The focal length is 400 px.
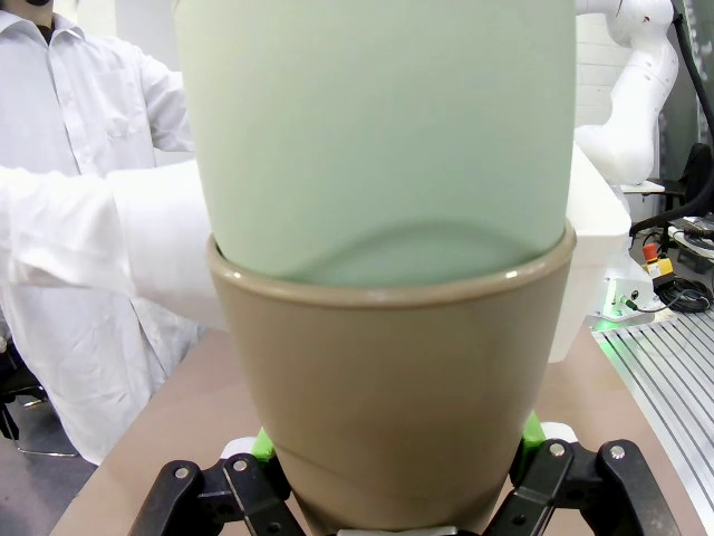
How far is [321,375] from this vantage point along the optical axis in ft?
0.218

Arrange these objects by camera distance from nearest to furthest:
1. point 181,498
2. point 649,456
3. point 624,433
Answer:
1. point 181,498
2. point 649,456
3. point 624,433

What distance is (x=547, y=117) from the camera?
5.4cm

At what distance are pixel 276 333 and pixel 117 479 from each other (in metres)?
0.429

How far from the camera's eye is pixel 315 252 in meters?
0.061

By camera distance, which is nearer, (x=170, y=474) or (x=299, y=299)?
(x=299, y=299)

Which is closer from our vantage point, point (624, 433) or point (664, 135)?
point (624, 433)

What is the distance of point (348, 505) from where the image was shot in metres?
0.085

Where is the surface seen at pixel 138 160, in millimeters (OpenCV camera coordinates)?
(-338, -177, 546)

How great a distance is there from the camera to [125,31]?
4.760ft

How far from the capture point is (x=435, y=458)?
0.244ft

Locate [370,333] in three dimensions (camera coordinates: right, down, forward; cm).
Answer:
(0.2, 0.9, 6.0)

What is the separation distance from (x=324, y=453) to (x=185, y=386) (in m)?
0.503

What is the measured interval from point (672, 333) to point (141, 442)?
955mm

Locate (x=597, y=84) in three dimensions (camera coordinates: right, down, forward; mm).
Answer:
(2023, -1607, 2729)

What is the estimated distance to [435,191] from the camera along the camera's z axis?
5.5 centimetres

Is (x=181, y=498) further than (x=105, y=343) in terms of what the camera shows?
No

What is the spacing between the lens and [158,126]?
1.962ft

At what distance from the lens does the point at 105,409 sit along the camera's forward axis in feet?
1.641

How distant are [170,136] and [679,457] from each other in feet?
3.097

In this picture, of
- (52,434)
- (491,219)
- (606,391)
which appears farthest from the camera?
(52,434)

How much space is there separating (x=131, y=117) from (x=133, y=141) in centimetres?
3.9

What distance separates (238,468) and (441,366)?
6.6 centimetres
